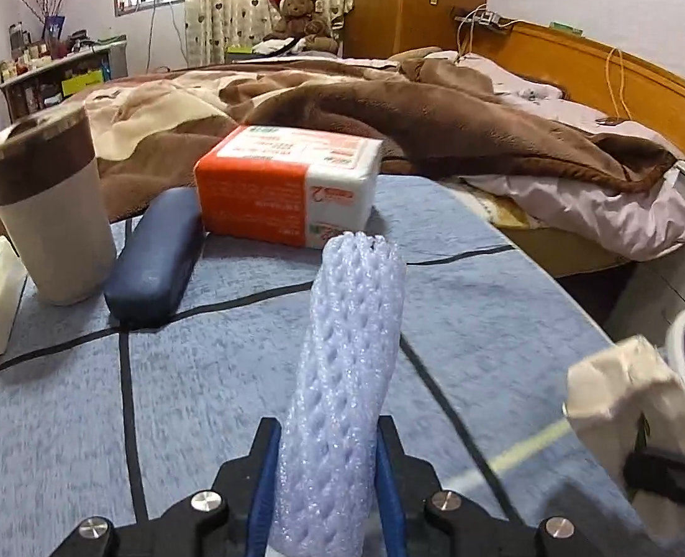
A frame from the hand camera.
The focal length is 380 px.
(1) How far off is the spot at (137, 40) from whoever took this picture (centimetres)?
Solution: 183.3
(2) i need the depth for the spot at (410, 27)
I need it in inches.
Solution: 65.1
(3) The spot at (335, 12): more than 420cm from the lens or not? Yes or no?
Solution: no
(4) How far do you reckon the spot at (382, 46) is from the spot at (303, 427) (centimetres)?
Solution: 221.1
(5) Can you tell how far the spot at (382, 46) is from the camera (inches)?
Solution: 72.6
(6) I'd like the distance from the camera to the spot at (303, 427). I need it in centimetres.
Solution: 10.2
